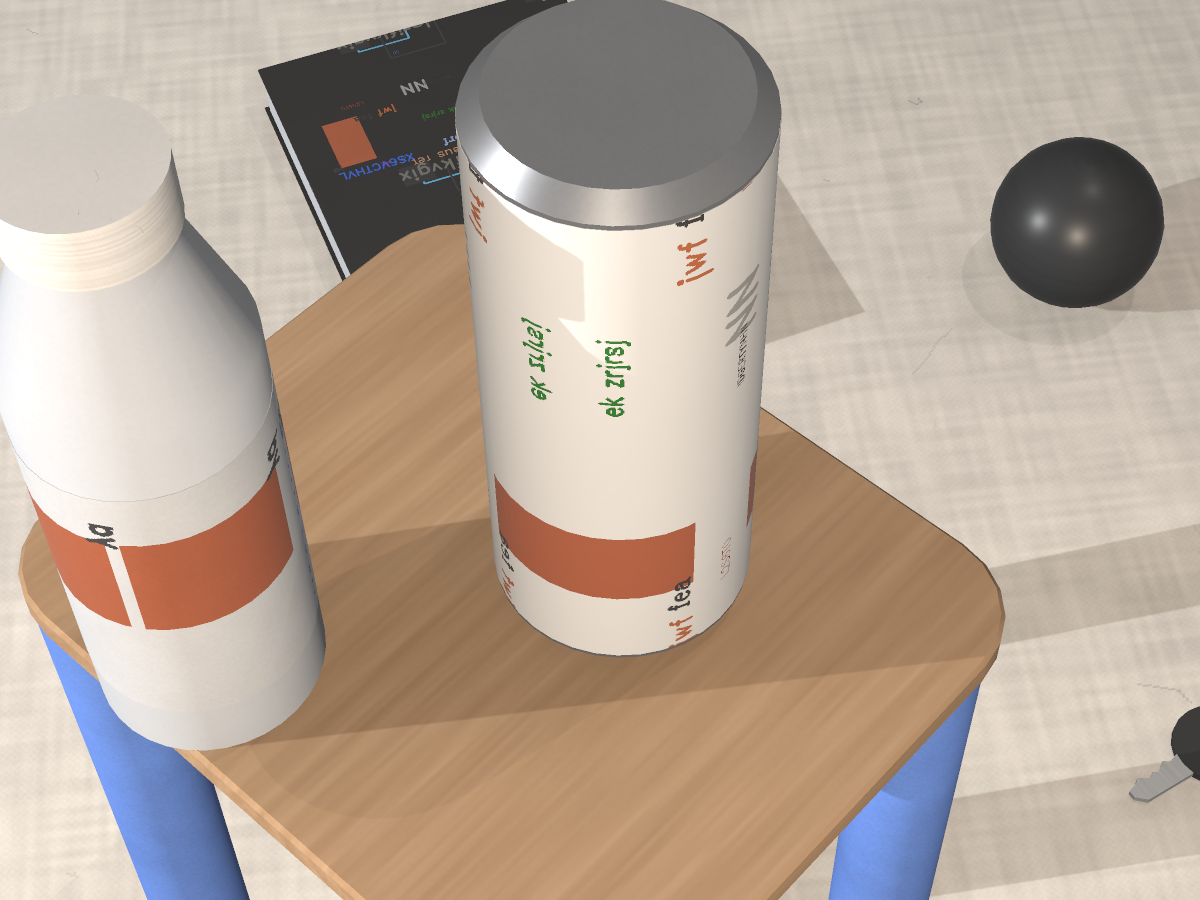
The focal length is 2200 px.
Question: Is the bottle located at <150, 431> more remote from the camera than the ball located at <1077, 222>? True or false?
Answer: false

Question: How much further away from here is the spot at <72, 743> than the spot at <84, 361>? Measure in m.
Answer: ~0.319 meters

Question: I want to know how far the can located at <619, 312> is from the camera. Measure in m.
Answer: ~0.358 meters

Question: Along the camera's viewing axis, how much farther is the spot at <1009, 221> than the spot at <759, 482>? Measure in m.
Answer: ~0.266 meters

Question: In this picture, how far from the camera is the spot at <84, 667>? Measure in m.
Answer: ~0.454 meters

Question: Which of the spot at <99, 800> and the spot at <114, 182> is at the greater distance from the camera?
Answer: the spot at <99, 800>

Question: How far is the ball located at <1077, 222> located from the spot at <1009, 221>? Measure in m.
Answer: ~0.025 meters

